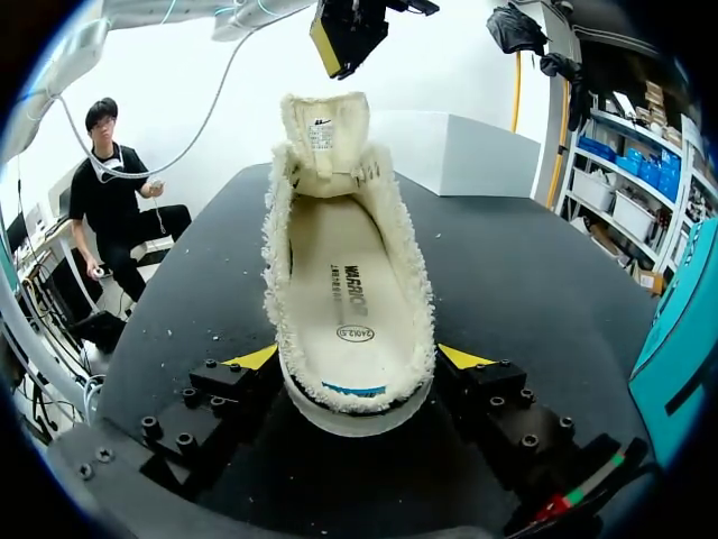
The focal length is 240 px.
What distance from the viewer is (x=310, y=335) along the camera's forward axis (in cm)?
10.5

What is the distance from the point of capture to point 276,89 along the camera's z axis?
3.556 ft

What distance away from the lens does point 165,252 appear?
139.0 cm

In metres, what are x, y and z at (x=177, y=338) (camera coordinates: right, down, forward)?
(-0.128, 0.050, 0.124)

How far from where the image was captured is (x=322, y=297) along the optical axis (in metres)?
0.125

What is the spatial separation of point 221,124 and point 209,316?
5.161 ft

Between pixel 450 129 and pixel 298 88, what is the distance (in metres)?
1.306

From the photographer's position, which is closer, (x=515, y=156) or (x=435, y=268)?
(x=435, y=268)

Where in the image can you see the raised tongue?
[327,135]

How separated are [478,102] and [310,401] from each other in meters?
1.888

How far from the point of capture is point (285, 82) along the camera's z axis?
1.070 meters

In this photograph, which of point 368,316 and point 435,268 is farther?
point 435,268

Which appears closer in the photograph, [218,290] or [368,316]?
[368,316]

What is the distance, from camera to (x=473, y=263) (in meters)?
0.209

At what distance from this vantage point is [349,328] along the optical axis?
0.110 meters

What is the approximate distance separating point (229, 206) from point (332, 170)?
0.251 metres

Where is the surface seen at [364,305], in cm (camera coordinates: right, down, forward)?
(0.2, 2.0, 12.1)

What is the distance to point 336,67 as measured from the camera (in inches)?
4.01
